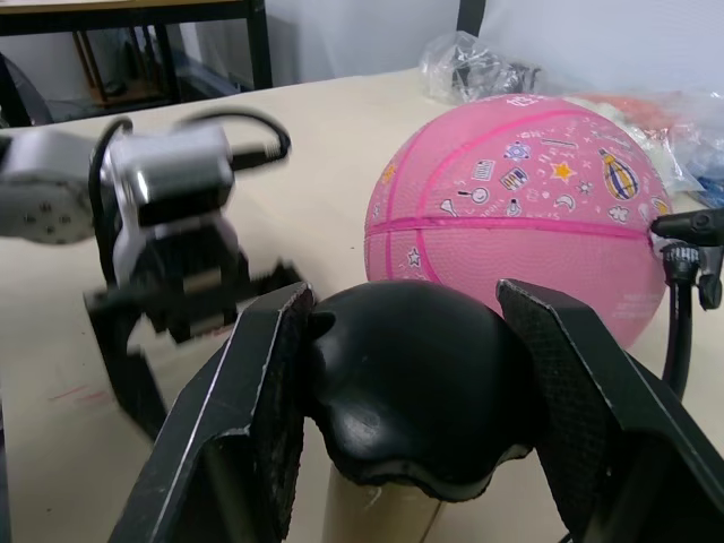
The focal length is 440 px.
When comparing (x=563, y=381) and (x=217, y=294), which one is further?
(x=217, y=294)

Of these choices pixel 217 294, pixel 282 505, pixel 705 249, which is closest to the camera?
pixel 282 505

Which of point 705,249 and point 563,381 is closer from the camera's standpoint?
point 563,381

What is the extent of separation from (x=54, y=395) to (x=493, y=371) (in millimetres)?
300

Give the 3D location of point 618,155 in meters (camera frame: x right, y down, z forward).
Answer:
(0.125, -0.056, 0.213)

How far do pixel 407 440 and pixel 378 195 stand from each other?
0.688ft

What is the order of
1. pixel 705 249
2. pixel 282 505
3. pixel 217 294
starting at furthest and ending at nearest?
1. pixel 217 294
2. pixel 705 249
3. pixel 282 505

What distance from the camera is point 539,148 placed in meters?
0.210

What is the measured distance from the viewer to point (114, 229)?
25.2cm

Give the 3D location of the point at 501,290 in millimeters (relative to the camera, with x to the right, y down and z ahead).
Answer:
(31, 5, 97)

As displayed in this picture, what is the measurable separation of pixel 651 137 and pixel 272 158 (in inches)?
18.33

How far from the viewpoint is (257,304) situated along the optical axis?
0.079 m

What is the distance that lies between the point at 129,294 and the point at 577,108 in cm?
25.0

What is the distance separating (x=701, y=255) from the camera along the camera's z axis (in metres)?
0.191

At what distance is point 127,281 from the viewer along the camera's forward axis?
23.2 centimetres

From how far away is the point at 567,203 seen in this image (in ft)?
0.659

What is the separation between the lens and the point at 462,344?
0.076m

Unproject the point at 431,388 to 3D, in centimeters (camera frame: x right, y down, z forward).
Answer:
(1.1, 1.9, 7.0)

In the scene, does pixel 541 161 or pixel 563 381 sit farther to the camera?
pixel 541 161

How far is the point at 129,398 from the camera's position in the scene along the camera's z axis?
19.6 centimetres

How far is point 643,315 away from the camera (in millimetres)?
227

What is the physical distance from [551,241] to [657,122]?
1.551 feet

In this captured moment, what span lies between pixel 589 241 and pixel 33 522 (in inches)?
11.85
